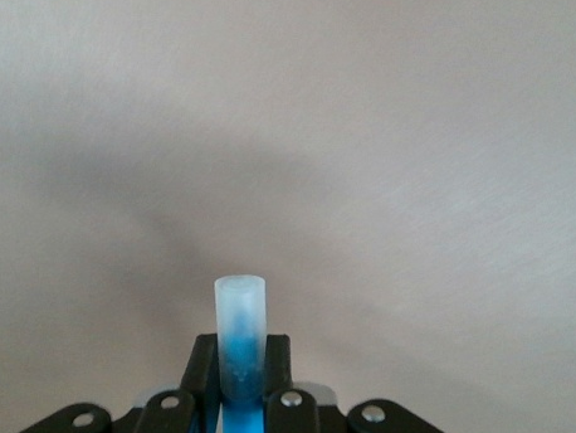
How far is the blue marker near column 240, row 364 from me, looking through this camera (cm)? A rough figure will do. 14 cm
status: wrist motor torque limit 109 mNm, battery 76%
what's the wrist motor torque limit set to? 109 mNm
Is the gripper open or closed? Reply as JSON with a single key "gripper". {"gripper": "closed"}
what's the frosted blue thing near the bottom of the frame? A translucent cylinder or tube
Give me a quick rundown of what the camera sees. A black gripper with silver-coloured fasteners is at the bottom of the view, holding a translucent blue cylinder upright between its fingers. Behind it is a plain, pale grey-beige surface with soft shadows, and nothing else is visible on it.
